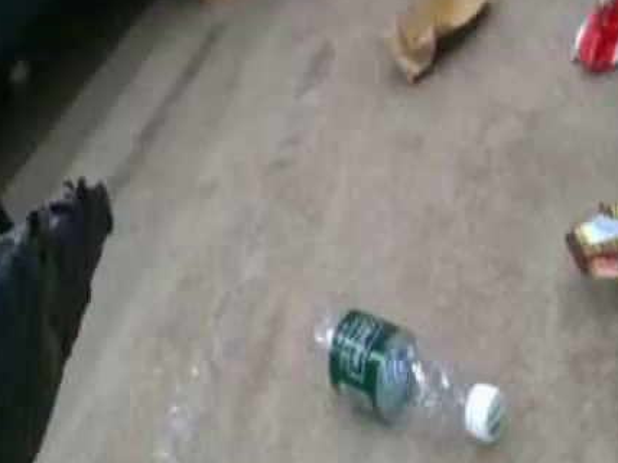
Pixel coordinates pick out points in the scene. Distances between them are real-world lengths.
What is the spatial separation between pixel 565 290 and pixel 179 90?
889 millimetres

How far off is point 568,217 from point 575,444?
0.216 meters

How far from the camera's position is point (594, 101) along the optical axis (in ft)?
2.592

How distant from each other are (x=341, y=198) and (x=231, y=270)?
150 millimetres

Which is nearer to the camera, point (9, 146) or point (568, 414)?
point (568, 414)

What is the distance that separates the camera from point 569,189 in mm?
709

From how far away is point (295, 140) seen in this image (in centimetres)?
102.0

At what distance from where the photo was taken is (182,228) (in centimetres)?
98.2

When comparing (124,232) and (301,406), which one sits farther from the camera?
(124,232)

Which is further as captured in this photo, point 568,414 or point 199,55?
point 199,55

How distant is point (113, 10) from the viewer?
1916mm

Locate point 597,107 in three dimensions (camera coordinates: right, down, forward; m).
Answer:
(0.329, -0.106, 0.780)

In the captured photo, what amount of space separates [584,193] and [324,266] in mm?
284

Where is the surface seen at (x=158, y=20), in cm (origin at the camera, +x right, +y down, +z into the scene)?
(-35.8, -38.0, 169.2)

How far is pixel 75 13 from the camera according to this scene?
6.739 feet

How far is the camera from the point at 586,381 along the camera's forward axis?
550mm

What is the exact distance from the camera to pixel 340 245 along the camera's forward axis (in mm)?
808

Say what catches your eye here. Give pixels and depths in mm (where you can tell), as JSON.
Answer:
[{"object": "tan paper wad", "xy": [436, 20], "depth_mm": 984}, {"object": "clear bottle", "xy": [402, 372]}, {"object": "red-and-white packet", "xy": [612, 16], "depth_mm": 834}]
